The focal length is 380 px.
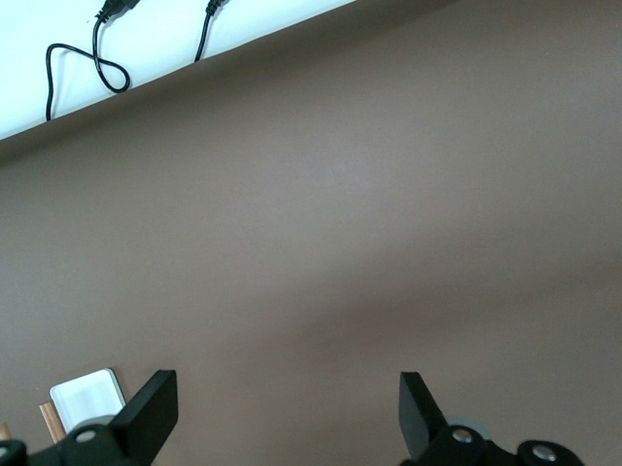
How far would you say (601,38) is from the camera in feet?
1.653

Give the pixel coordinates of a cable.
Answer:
(94,40)

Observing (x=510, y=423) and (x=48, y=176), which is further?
(x=48, y=176)

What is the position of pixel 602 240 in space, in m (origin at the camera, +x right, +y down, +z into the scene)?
(0.400, 0.004, 0.518)

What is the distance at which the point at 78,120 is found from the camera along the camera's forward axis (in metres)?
0.576

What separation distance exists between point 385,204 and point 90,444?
1.583 feet

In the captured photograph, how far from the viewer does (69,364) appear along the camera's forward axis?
1.963ft

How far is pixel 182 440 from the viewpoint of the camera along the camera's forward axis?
589 mm

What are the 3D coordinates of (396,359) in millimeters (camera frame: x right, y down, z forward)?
(121, 180, 553)

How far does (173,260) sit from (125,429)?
1.601ft

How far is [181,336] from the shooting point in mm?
580

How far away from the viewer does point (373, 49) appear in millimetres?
531

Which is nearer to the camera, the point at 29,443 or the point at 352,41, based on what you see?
the point at 352,41

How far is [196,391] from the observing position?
22.92 inches

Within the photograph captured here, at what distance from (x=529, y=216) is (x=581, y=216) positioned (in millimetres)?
70

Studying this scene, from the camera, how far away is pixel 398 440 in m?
0.558

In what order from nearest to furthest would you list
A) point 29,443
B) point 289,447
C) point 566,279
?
point 566,279 → point 289,447 → point 29,443

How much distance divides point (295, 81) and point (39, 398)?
64.7cm
